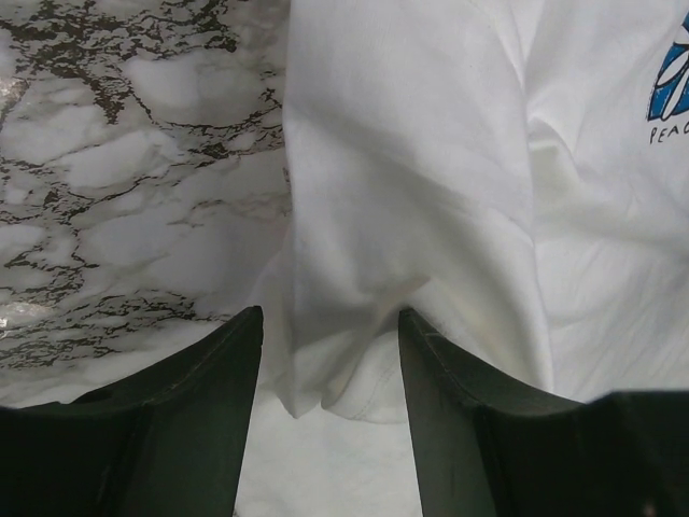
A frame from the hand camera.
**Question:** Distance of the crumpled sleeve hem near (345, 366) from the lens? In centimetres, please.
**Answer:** Looks like 15.5 cm.

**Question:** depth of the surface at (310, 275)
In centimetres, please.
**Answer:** Maybe 13.0 cm.

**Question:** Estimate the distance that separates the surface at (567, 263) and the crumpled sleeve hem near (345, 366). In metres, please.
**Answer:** Approximately 0.180 m.

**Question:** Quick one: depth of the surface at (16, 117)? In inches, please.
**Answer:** It's roughly 4.3 in from the lens.

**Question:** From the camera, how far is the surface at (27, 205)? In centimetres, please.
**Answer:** Close to 11.9 cm.

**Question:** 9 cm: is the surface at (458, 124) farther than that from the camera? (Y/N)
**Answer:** Y.

